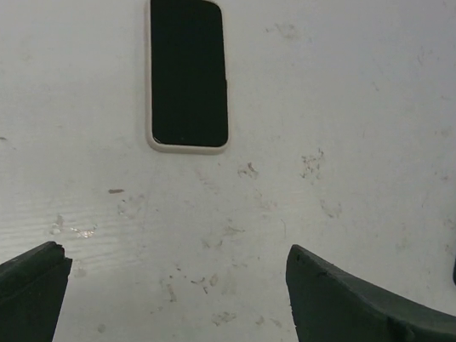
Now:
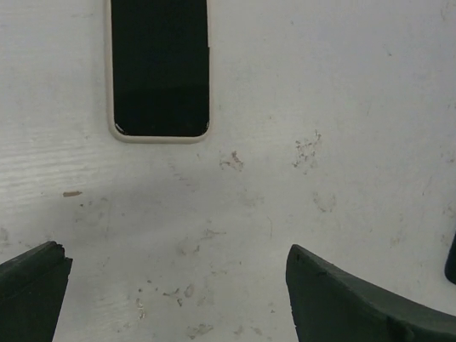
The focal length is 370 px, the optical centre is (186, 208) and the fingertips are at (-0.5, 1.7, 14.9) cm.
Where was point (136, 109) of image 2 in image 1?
[169, 124]
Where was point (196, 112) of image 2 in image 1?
[217, 128]
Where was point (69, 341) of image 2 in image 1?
[108, 318]
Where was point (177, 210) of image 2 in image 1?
[202, 209]
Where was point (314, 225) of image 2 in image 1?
[323, 228]
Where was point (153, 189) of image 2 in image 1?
[182, 190]
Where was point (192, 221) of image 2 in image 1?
[215, 219]
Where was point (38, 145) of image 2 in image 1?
[91, 151]
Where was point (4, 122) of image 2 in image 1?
[66, 133]
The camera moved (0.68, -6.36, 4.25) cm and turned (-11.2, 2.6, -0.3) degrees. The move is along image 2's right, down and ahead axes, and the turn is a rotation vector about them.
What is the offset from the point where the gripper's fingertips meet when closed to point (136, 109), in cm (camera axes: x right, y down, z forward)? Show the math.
Same point in image 1: (169, 124)
Lens distortion: small
Corrected for the turn = (169, 124) rotated by (11.2, -2.6, 0.3) degrees = (151, 43)
Disparity in y = 43 - 109 = -66 px
Pixels from centre = 43 - 208 = -165 px
Depth = (focal length * move down - pixels from centre * move ahead) / disparity = (370 * (-6.36) - (-165) * 4.25) / (-66) = (-2353.2 - (-701.25)) / (-66) = -1651.95 / (-66) = 25.0 cm
Right of the camera = (x - centre x) * depth / focal length = (136 - 186) * 25.0 / 370 = -3.4 cm
Down from the camera = (y - centre y) * depth / focal length = (109 - 208) * 25.0 / 370 = -6.7 cm
From the fingertips = (right, down, depth) - fingertips = (-3.4, -6.7, 25.0) - (-0.5, 1.7, 14.9) = (-2.9, -8.4, 10.1) cm
Between the fingers? no
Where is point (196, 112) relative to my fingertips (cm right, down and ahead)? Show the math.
Same point in image 1: (217, 128)
Lens distortion: small
Corrected for the turn = (217, 128) rotated by (11.2, -2.6, 0.3) degrees = (202, 48)
Disparity in y = 48 - 112 = -64 px
Pixels from centre = 48 - 208 = -160 px
Depth = (focal length * move down - pixels from centre * move ahead) / disparity = (370 * (-6.36) - (-160) * 4.25) / (-64) = (-2353.2 - (-680)) / (-64) = -1673.2 / (-64) = 26.1 cm
Right of the camera = (x - centre x) * depth / focal length = (196 - 186) * 26.1 / 370 = 0.7 cm
Down from the camera = (y - centre y) * depth / focal length = (112 - 208) * 26.1 / 370 = -6.8 cm
From the fingertips = (right, down, depth) - fingertips = (0.7, -6.8, 26.1) - (-0.5, 1.7, 14.9) = (1.2, -8.5, 11.2) cm
Between the fingers? no
